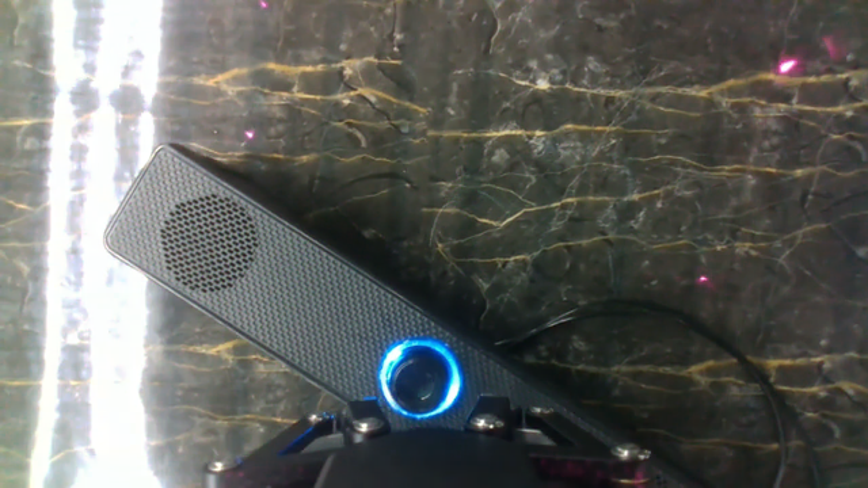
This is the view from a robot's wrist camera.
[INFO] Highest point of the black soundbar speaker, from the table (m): 0.059
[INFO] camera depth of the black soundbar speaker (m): 0.279
